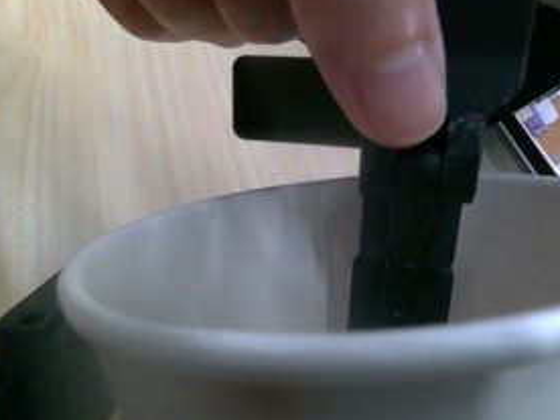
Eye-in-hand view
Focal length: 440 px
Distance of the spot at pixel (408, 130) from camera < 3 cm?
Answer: no
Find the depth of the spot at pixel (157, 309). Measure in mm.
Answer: roughly 88 mm
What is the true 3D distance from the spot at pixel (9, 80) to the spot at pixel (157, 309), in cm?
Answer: roughly 14.1 cm
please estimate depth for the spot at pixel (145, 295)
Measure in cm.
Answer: roughly 8.7 cm
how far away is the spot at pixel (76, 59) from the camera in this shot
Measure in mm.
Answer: roughly 214 mm
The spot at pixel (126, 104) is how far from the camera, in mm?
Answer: roughly 220 mm
